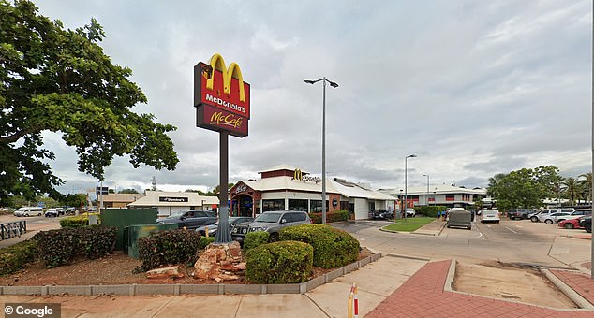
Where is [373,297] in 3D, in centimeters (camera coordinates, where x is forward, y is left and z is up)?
(700, -177, -323)

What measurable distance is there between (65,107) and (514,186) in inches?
2474

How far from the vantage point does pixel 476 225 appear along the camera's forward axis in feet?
107

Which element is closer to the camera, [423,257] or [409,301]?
[409,301]

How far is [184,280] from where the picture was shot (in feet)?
25.3

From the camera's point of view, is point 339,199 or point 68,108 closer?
point 68,108

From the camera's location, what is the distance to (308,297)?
6914 mm

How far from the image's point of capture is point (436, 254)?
13.6 m

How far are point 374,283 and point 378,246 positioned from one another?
8.26m

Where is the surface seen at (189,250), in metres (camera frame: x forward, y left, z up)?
(8.75, 3.11, -2.65)

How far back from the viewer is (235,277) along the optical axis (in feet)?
25.5

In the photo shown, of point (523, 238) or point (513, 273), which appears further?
point (523, 238)

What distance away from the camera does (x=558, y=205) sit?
69438mm

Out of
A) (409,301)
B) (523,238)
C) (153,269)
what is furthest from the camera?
(523,238)

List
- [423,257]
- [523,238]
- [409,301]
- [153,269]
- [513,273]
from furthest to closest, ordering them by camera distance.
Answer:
[523,238], [423,257], [513,273], [153,269], [409,301]

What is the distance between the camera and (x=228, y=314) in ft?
19.3

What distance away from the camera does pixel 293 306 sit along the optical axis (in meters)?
6.37

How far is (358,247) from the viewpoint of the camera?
1066 centimetres

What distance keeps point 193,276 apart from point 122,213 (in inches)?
214

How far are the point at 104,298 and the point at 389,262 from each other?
29.7 ft

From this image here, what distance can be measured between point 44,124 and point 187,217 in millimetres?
12250

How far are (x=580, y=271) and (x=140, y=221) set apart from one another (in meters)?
15.8

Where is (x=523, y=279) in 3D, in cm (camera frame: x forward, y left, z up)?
(910, -683, -364)
